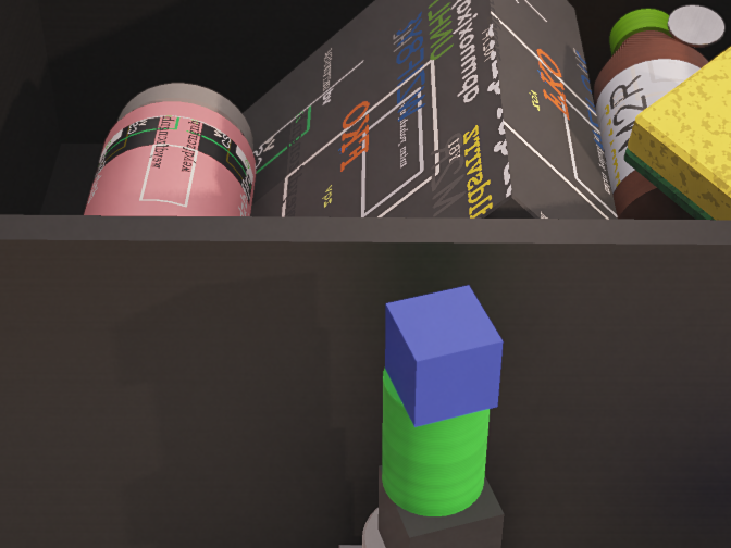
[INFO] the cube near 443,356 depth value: 348 millimetres
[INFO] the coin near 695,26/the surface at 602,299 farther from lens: the coin near 695,26
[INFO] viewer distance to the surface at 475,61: 517 millimetres
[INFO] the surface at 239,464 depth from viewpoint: 453 millimetres
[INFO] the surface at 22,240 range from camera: 396 millimetres
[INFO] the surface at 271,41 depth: 687 millimetres
